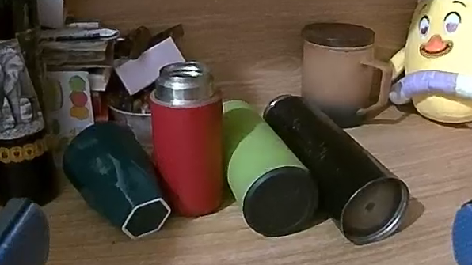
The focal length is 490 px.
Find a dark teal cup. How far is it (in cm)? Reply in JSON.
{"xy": [116, 176], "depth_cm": 37.5}
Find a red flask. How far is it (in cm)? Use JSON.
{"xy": [185, 146], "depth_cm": 39.2}
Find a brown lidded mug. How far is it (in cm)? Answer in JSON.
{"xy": [341, 71], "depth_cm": 56.8}
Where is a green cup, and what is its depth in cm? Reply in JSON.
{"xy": [266, 180], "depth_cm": 36.9}
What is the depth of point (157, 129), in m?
0.394
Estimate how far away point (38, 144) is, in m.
0.401
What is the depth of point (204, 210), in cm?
41.4
